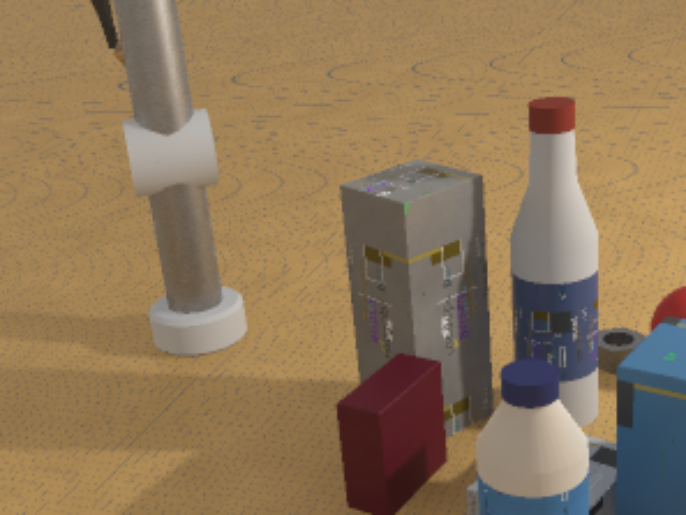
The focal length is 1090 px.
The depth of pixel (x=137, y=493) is 0.755 meters.
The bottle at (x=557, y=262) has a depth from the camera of 0.729 meters.
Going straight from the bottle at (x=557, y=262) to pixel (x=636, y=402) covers 0.140 meters.
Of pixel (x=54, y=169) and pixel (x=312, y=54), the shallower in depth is pixel (x=54, y=169).
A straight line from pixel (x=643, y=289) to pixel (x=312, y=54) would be 1.271 meters long.
